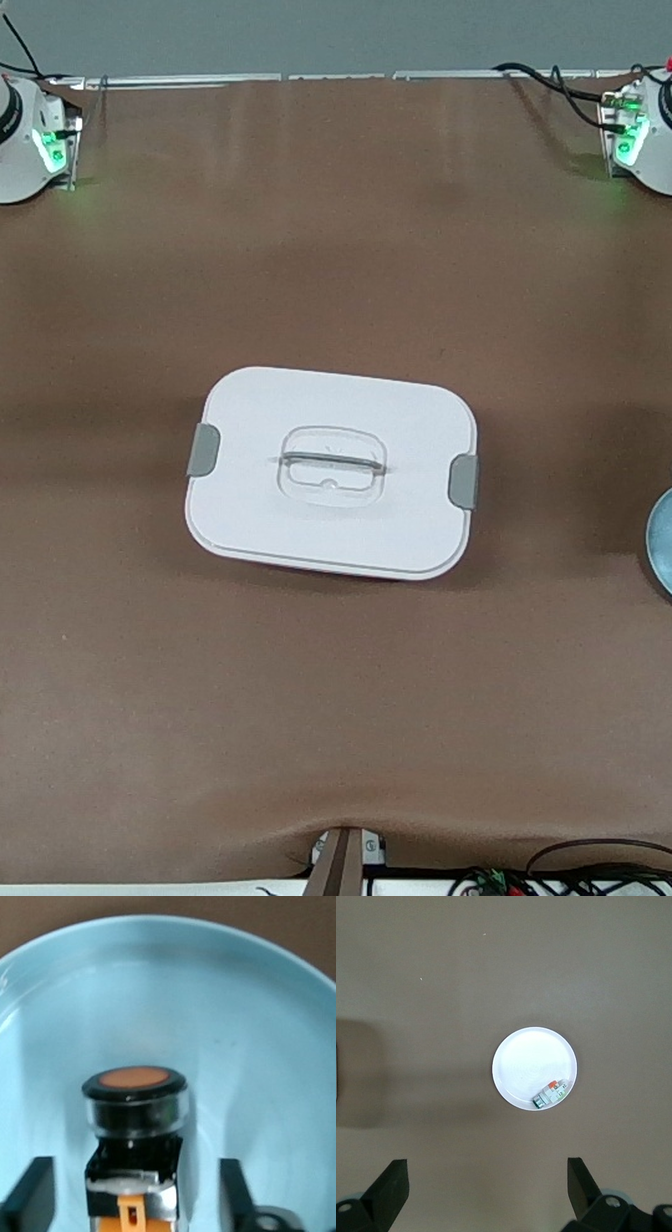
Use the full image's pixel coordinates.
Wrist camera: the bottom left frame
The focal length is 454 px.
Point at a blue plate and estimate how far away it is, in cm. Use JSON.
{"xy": [312, 1078], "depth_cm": 15.7}
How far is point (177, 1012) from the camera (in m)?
0.158
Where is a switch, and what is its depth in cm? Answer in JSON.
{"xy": [134, 1174], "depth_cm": 13.6}
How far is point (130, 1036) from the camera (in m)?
0.163
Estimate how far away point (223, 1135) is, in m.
0.165
